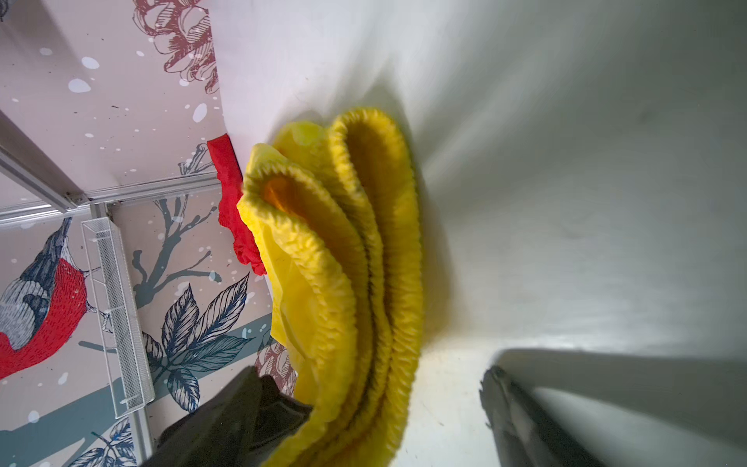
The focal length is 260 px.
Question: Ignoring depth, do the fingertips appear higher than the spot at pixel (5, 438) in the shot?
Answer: yes

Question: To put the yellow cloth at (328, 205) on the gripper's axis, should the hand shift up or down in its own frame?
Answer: up

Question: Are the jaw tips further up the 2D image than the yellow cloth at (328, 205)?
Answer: no

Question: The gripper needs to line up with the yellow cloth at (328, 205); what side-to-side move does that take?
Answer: left 0.016 m

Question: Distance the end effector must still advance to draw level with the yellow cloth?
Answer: 0.037 m

